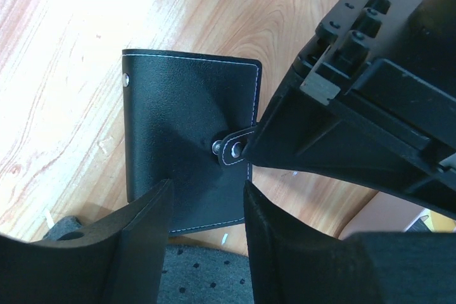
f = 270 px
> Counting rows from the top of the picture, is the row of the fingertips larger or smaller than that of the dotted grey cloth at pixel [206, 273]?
smaller
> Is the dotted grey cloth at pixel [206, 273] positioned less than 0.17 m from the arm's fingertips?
yes
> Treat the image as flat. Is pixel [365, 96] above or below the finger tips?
above
